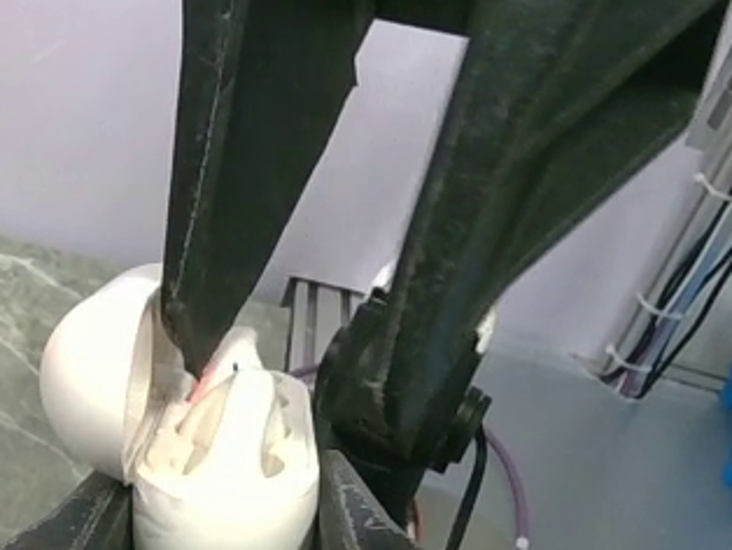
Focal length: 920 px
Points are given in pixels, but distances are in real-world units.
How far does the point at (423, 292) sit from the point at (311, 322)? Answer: roughly 63.6cm
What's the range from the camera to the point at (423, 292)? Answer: roughly 11.3cm
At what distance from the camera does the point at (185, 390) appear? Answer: roughly 12.5cm
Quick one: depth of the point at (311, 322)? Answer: roughly 74.6cm
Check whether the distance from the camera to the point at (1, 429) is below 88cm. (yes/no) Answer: yes
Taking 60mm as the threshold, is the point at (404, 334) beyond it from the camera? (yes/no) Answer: yes
